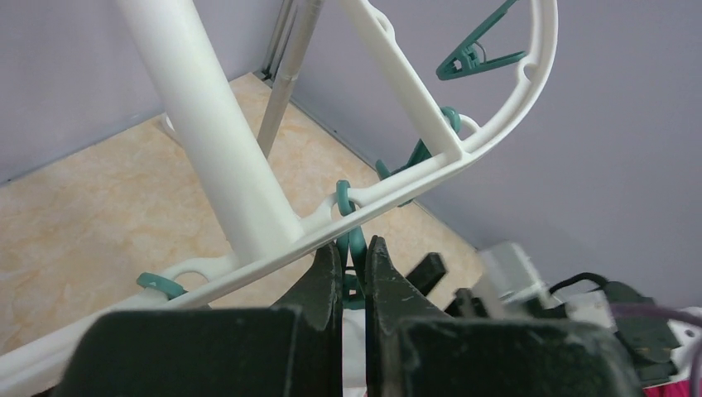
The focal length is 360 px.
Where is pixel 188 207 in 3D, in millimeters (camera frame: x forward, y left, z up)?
(550, 260, -13)

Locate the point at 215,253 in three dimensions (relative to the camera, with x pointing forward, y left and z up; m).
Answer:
(0.529, 0.209, -0.082)

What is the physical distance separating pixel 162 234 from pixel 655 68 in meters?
0.756

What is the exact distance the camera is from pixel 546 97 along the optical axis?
613 mm

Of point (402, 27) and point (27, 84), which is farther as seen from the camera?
point (402, 27)

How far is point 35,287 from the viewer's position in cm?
41.1

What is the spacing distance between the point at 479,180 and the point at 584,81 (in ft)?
0.875

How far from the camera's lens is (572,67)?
56.8 centimetres

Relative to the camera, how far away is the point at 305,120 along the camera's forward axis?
78.1cm

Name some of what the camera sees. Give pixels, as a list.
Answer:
- teal clip (356,240)

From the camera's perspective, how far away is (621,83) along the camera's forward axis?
549mm

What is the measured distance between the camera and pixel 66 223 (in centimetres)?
46.1

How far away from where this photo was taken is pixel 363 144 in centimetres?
84.9

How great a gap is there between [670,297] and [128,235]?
97.6cm

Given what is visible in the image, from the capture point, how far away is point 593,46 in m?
0.540

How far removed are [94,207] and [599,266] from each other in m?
0.916

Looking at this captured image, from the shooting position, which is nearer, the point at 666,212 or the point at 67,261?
the point at 67,261
